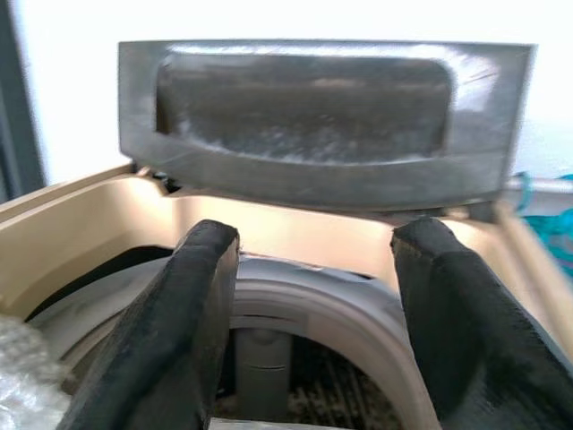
### Looking at this photo, what's the depth of the point at [4, 219]? (Unit: mm) Number only.
340

### Give me the depth of the point at [342, 81]. (Unit: mm) Number only.
372

### distance camera the point at [321, 251]
(Unit: mm) Number only.
426

### Checking: how far is the point at [4, 219] from the point at [139, 101]? (Unit: mm) Number only.
194

